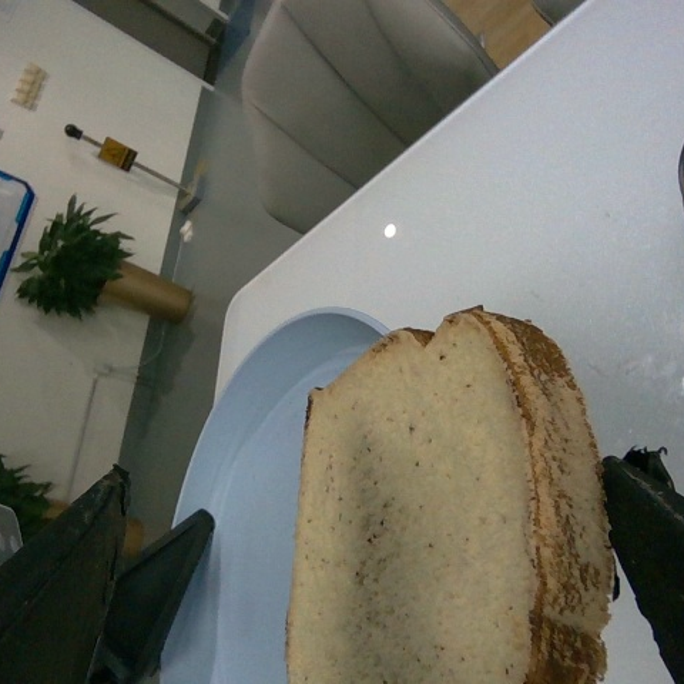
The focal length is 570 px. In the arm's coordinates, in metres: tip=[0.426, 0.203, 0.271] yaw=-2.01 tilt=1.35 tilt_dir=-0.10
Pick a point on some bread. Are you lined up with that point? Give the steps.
Bread: at (445, 513)
Going straight down, the gripper lands at: (440, 508)
Gap right in the picture ≈ 0.001 m
Gap up in the picture ≈ 0.000 m
Picture right, in the arm's axes = (cos(yaw), sin(yaw)) = (cos(-2.01), sin(-2.01)) = (-0.425, -0.905)
Picture up, in the arm's axes = (-sin(yaw), cos(yaw)) = (0.905, -0.425)
Move = gap right × picture right + gap up × picture up = 0.001 × (-0.425, -0.905) + 0.000 × (0.905, -0.425) = (0.000, -0.001) m
New position = tip + move = (0.426, 0.203) + (0.000, -0.001) = (0.426, 0.202) m
Length of the move = √(0.000² + (-0.001)²) = 0.001 m
Lined up (within 0.02 m)? 0.001 < 0.02, so yes
